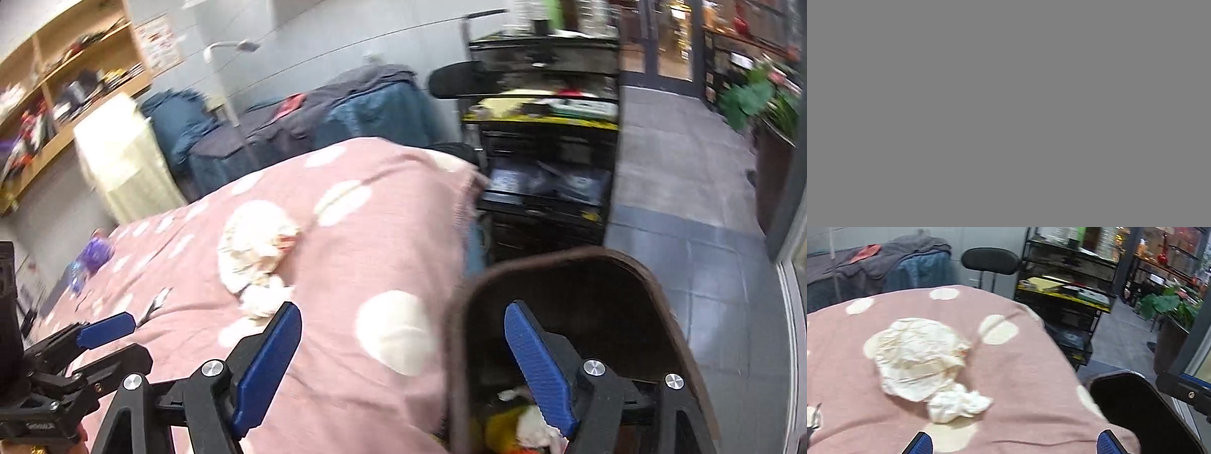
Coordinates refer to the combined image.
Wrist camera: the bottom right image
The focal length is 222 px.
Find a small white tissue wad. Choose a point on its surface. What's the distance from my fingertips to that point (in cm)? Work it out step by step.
Where the fingertips would meet: at (1015, 430), depth ≈ 13.1 cm
Small white tissue wad: at (959, 405), depth ≈ 25.1 cm
Ahead = object depth − fingertip depth = 25.1 − 13.1 = 12.0 cm
Right of the fingertips ≈ -6.5 cm
Down from the fingertips ≈ 0.4 cm
Straight-line distance = √(ahead² + right² + down²) = √(12.0² + (-6.5)² + 0.4²) = 13.7 cm
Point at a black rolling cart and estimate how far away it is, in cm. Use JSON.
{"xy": [1066, 290], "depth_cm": 65.7}
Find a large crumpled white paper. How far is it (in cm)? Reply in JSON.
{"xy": [917, 358], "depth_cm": 27.2}
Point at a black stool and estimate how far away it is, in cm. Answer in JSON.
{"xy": [989, 260], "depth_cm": 102.1}
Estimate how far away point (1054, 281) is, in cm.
63.7
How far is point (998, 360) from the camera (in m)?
0.320
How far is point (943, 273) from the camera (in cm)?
103.1
